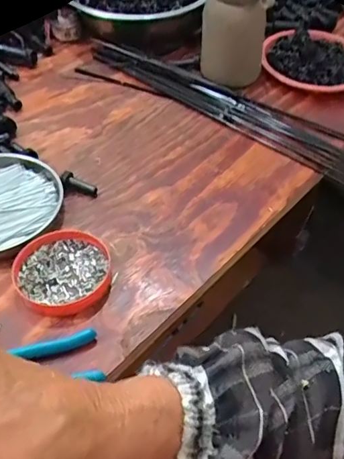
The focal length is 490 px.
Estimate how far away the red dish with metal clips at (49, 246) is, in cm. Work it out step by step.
Endpoints: (11, 272), (111, 272)
Real size ≈ 8.8 cm
Size in the image = 111 − 11 = 100 px
Distance = focal length × real size / size in the image = 490 × 8.8 / 100 = 43.1 cm
